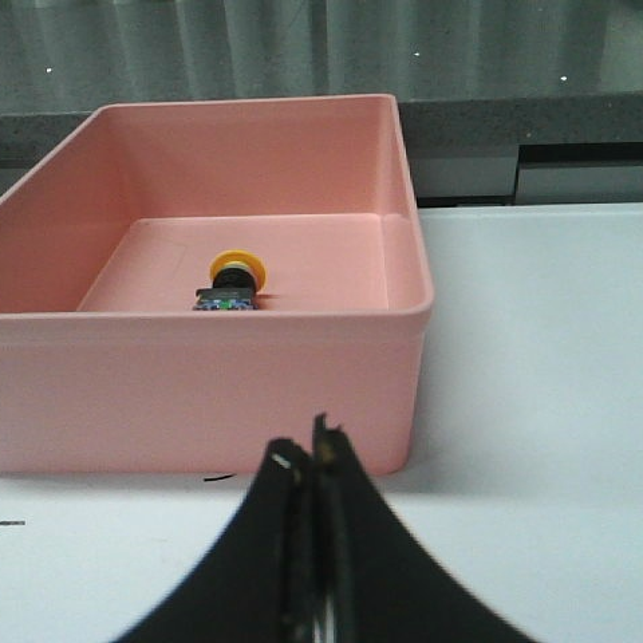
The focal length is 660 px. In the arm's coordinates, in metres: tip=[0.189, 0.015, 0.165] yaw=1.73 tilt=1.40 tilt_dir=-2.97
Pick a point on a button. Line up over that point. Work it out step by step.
Button: at (232, 280)
Going straight down, the gripper lands: below the image
Gap right in the image ≈ -0.057 m
Gap up in the image ≈ 0.294 m
Image right, in the arm's axes = (cos(yaw), sin(yaw)) = (cos(1.73), sin(1.73)) = (-0.159, 0.987)
Image up, in the arm's axes = (-sin(yaw), cos(yaw)) = (-0.987, -0.159)
Move = gap right * image right + gap up * image up = -0.057 * (-0.159, 0.987) + 0.294 * (-0.987, -0.159) = (-0.281, -0.103) m
Goal = tip + move = (0.189, 0.015) + (-0.281, -0.103) = (-0.092, -0.088) m
Length of the move = sqrt((-0.281)^2 + (-0.103)^2) = 0.299 m
Lined up before moving (within 0.02 m)? 0.299 >= 0.02, so no
